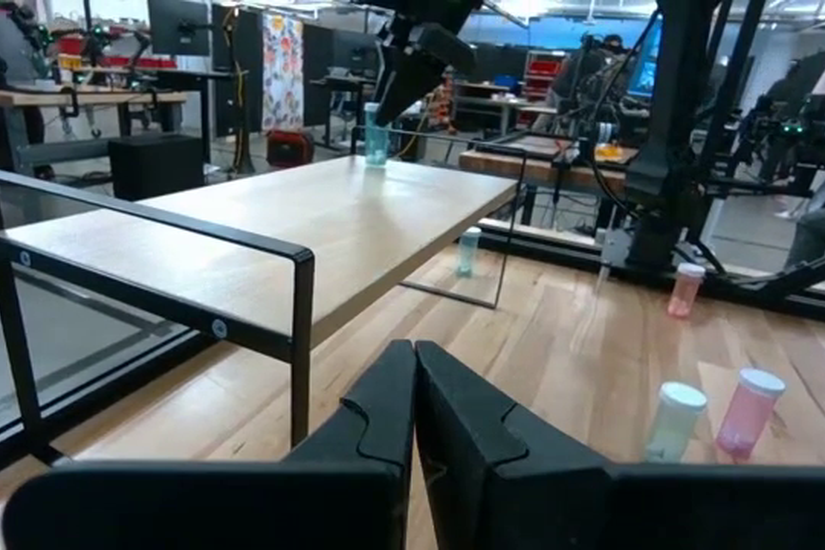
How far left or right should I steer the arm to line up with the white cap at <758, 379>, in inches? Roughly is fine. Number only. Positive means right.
10
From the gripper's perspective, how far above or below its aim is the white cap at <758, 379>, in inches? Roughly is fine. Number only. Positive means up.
-5
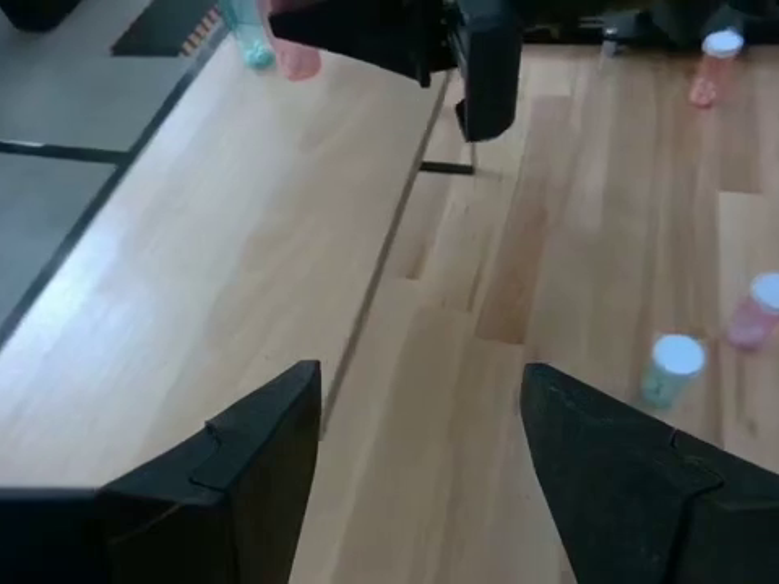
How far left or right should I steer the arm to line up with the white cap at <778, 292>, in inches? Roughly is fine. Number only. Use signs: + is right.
9
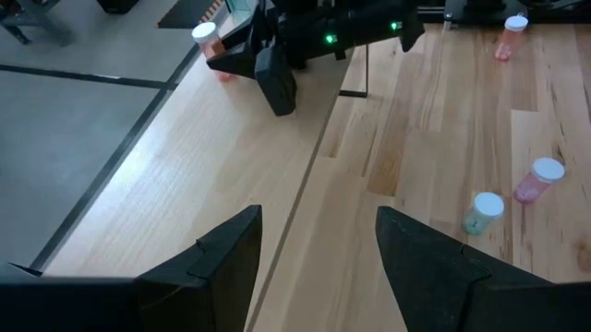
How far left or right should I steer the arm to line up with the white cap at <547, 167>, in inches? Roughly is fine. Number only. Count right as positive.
10
